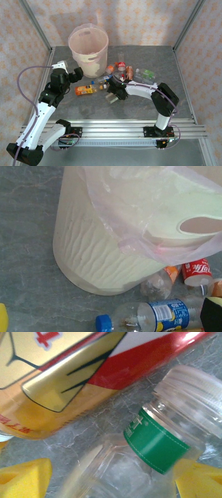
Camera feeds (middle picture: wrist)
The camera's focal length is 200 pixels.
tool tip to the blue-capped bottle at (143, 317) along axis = 7.0 inches
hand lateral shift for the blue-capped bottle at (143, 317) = 2.8 inches right
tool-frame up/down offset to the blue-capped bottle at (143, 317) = 8.2 inches down
